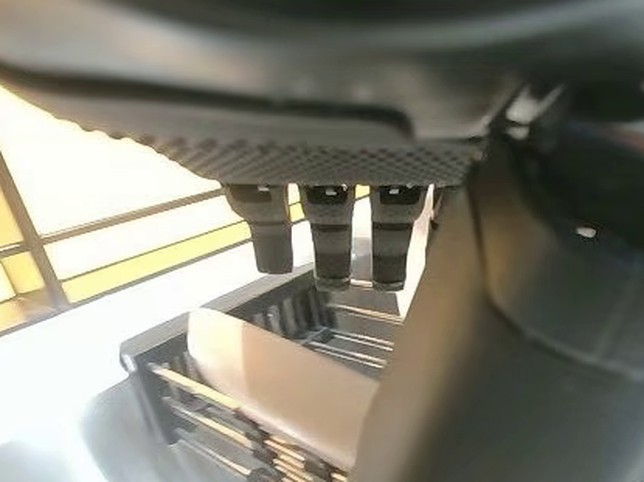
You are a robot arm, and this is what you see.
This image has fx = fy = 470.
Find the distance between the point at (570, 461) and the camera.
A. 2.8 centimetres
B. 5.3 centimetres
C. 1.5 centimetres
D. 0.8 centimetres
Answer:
B
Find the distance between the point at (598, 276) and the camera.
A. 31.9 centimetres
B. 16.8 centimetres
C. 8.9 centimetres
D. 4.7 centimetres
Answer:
D
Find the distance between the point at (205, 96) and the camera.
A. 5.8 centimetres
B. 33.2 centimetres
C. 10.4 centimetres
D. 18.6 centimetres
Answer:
A
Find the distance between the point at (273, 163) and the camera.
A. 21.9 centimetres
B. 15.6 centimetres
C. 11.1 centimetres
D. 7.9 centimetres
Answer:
D
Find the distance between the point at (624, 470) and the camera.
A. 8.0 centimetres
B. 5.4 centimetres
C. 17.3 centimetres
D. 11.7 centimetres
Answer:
B
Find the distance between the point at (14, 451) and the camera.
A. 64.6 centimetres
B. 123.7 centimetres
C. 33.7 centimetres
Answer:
C
